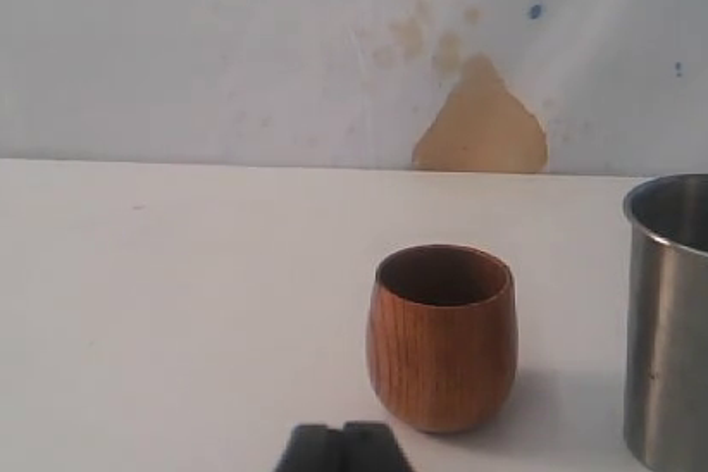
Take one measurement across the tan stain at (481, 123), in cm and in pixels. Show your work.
Actual span: about 9.4 cm
Edge pixels: (479, 171), (484, 58)
Apparent span = sqrt((484 - 479)^2 + (171 - 58)^2) = 113 px
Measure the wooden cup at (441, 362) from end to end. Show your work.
Actual span: about 9.8 cm
Edge pixels: (441, 245), (441, 431)
Apparent span = 431 - 245 = 186 px
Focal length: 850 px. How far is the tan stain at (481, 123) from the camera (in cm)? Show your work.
Depth = focal length * actual span / apparent span = 850 * 9.4 / 113 = 70.7 cm
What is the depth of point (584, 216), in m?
0.64
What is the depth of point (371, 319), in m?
0.43
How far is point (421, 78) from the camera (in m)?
0.67
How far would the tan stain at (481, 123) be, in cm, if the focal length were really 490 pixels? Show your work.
Depth = focal length * actual span / apparent span = 490 * 9.4 / 113 = 40.8 cm
